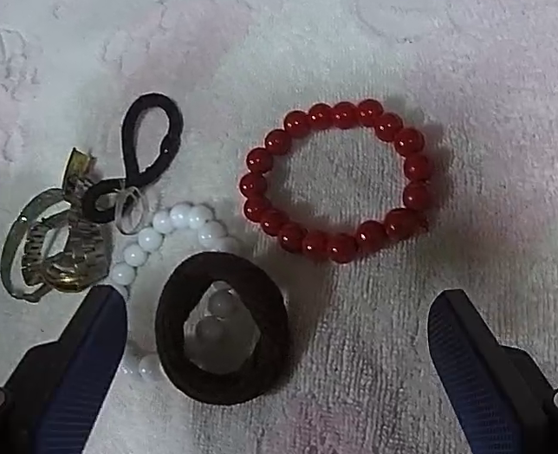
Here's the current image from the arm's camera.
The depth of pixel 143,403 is 18.1 cm.
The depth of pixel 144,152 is 23.0 cm.
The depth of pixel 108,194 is 20.8 cm.
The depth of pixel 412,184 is 15.6 cm.
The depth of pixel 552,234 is 13.5 cm.
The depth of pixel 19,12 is 39.1 cm.
